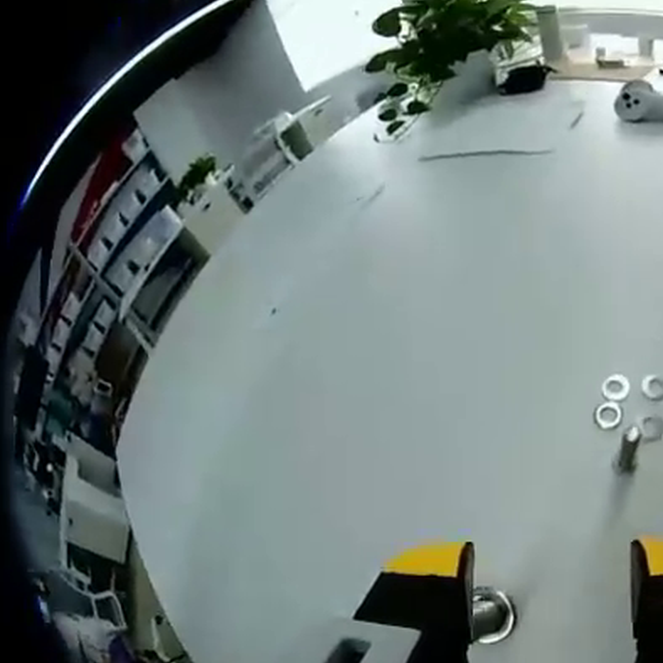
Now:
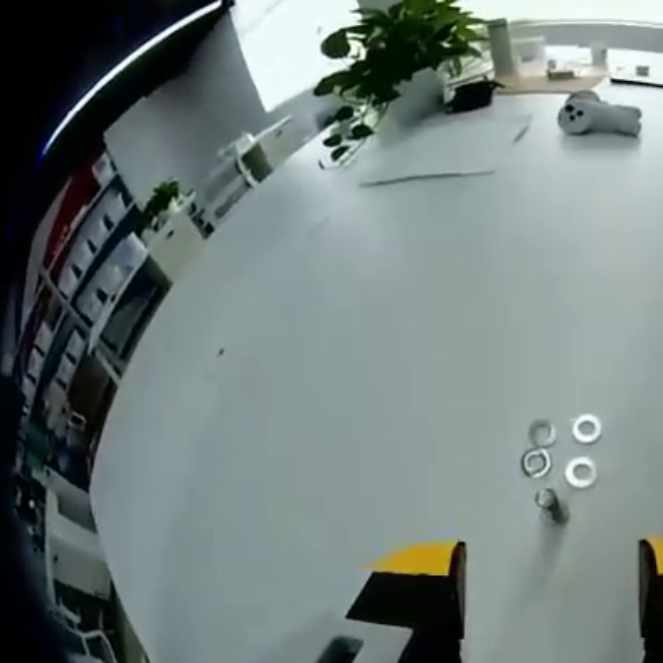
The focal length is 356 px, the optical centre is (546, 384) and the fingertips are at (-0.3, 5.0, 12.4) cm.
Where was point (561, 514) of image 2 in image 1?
[631, 462]
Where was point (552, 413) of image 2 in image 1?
[622, 371]
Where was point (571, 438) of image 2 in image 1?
[640, 394]
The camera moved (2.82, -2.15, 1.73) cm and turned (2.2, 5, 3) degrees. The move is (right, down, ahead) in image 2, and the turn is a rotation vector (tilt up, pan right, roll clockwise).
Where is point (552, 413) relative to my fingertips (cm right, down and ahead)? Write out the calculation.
Same point in image 1: (622, 371)
Lens distortion: small
Corrected for the turn = (622, 371) rotated by (-2.2, -5, -3) degrees = (590, 382)
Disparity in x = 590 - 552 = 38 px
Pixels from centre = 590 - 546 = 44 px
Depth = (focal length * move right - pixels from centre * move ahead) / disparity = (356 * 2.82 - 44 * 1.73) / 38 = (1003.92 - 76.12) / 38 = 927.8 / 38 = 24.4 cm
Right of the camera = (x - centre x) * depth / focal length = (552 - 546) * 24.4 / 356 = 0.4 cm
Down from the camera = (y - centre y) * depth / focal length = (413 - 384) * 24.4 / 356 = 2.0 cm
From the fingertips = (right, down, depth) - fingertips = (0.4, 2.0, 24.4) - (-0.3, 5.0, 12.4) = (0.7, -3.0, 12.0) cm
Between the fingers? no
